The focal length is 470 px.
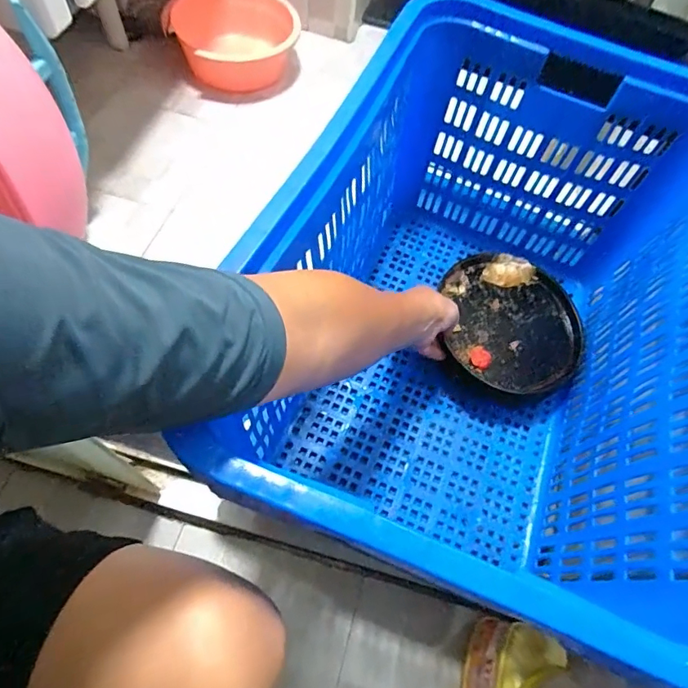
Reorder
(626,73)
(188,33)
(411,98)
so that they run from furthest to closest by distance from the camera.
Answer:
(188,33), (411,98), (626,73)

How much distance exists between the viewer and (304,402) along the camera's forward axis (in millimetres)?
671

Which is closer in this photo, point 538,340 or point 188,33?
point 538,340

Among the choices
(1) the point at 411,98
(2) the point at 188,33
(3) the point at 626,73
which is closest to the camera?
(3) the point at 626,73

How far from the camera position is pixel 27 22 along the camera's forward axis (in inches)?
27.64

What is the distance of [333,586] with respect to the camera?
72.0 cm

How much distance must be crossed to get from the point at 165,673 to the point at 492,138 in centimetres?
73.6

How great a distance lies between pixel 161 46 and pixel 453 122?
86.3 centimetres

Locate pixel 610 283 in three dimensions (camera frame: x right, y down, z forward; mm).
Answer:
(430, -98, 748)

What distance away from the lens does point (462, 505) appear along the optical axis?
24.85 inches

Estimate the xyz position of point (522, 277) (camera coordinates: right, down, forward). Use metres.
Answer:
(0.286, -0.106, 0.746)

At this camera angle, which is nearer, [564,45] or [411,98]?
[564,45]

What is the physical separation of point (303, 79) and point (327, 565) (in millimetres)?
1173

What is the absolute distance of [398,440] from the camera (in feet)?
2.191

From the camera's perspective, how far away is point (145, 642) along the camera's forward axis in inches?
12.06

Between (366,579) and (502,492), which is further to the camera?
(366,579)

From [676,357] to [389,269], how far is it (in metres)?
0.452

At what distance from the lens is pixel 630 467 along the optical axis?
1.550 ft

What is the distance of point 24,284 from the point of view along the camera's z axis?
0.573ft

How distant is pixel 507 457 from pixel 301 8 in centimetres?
132.8

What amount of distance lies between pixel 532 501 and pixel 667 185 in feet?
1.569

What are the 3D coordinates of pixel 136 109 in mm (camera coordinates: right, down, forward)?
(-504, -569, 1159)

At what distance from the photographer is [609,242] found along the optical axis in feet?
2.450
